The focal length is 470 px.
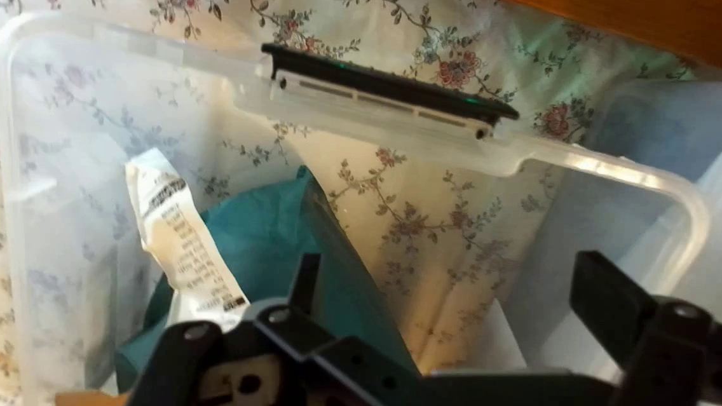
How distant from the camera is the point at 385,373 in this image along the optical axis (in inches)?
3.43

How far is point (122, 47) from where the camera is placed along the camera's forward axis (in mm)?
219

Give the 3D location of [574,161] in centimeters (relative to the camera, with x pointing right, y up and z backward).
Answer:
(10.9, 2.1, -23.9)

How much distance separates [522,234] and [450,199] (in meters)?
0.10

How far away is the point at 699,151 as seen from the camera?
13.86 inches

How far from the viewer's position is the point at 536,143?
0.776 ft

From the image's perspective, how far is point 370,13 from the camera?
442 millimetres

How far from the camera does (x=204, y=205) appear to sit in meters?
0.51

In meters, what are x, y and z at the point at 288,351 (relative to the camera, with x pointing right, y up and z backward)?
(-0.016, -0.033, -0.102)

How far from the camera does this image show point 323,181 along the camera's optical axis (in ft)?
1.69

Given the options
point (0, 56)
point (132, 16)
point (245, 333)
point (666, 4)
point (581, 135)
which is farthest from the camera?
point (581, 135)

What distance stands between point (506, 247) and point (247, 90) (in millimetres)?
408

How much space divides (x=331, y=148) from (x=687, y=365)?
43.1 cm

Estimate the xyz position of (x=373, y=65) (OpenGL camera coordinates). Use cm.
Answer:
(1.2, 13.5, -45.9)

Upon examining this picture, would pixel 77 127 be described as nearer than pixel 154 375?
No

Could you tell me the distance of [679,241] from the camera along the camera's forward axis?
26.5 cm

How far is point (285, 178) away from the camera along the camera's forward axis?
19.91 inches

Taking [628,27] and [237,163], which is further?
[237,163]

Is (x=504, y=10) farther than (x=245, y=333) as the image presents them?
Yes

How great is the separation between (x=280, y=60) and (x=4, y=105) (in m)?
0.13

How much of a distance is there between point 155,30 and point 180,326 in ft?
1.32

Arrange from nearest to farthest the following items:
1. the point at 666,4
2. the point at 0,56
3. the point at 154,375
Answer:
the point at 154,375, the point at 0,56, the point at 666,4

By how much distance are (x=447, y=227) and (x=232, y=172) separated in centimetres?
25.0
